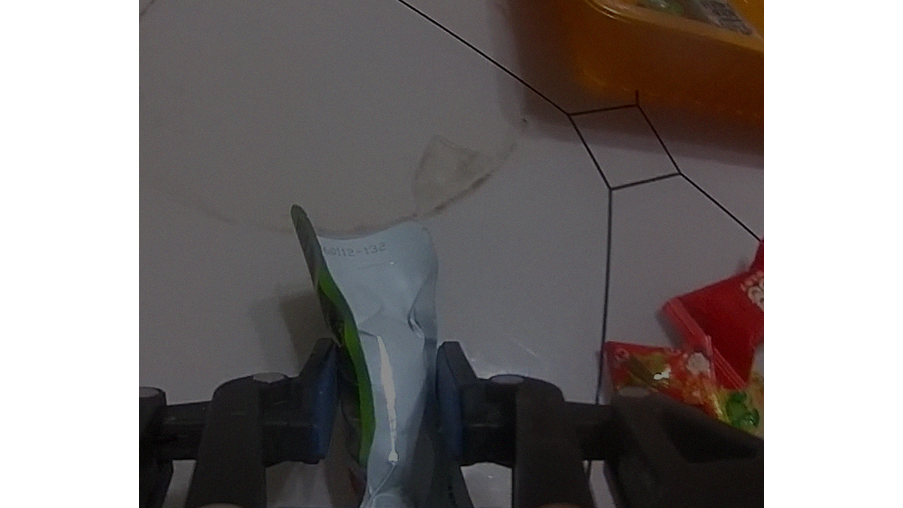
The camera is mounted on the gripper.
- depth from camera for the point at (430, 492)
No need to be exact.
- 132 mm
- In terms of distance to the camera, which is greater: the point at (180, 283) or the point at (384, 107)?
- the point at (384, 107)
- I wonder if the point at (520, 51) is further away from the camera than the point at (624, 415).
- yep
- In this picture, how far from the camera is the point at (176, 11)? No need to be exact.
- 269 mm
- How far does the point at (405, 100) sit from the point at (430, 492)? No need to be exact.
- 185 mm
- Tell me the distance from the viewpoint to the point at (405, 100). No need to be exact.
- 264 mm
